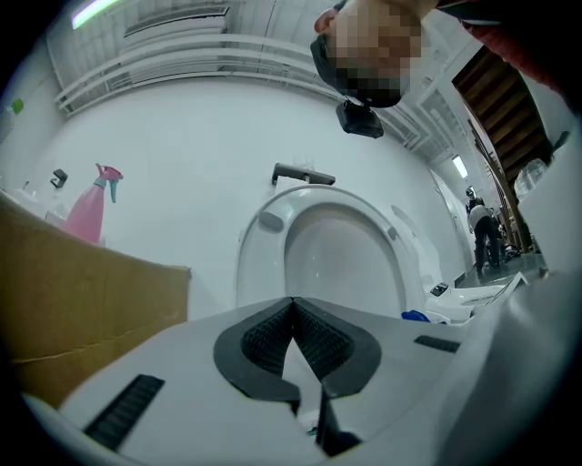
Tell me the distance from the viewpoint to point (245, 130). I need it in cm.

71.3

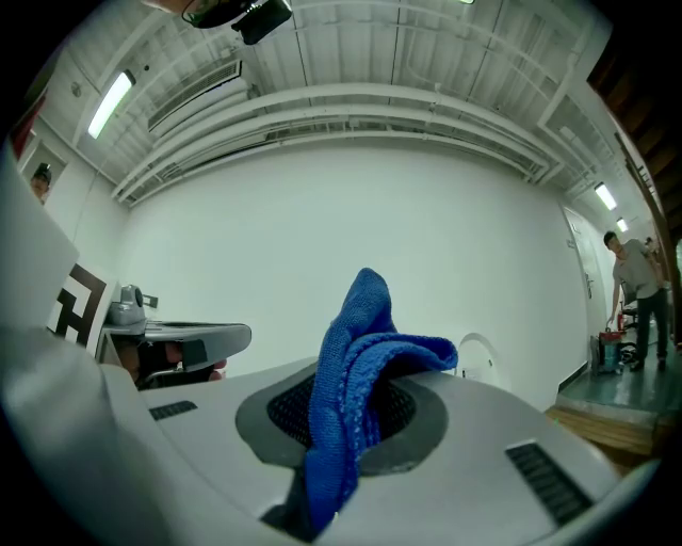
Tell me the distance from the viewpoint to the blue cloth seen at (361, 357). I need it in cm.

7.8

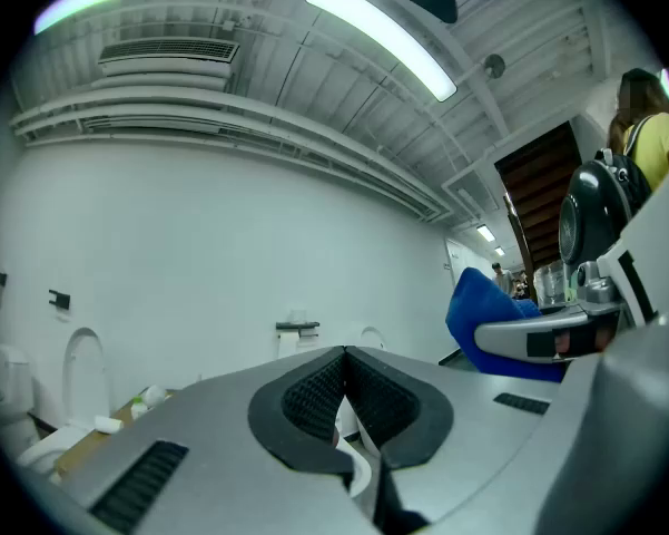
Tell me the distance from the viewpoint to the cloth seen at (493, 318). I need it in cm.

11.7

